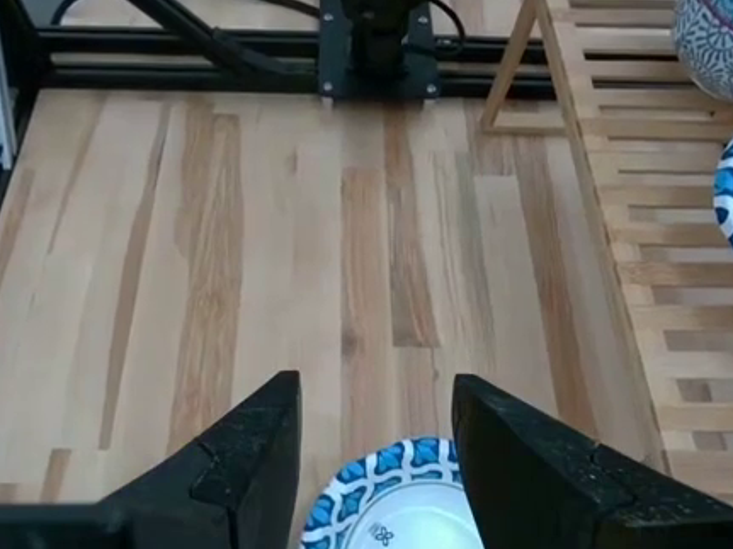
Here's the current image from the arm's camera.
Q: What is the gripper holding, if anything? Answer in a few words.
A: Nothing that can be seen
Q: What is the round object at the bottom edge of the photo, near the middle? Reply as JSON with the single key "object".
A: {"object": "blue-and-white patterned dish"}
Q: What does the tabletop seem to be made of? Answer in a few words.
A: Light wood planks
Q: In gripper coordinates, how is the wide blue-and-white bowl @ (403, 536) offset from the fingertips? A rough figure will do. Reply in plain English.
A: 45 mm to the right, 244 mm down and 220 mm forward from the fingertips.
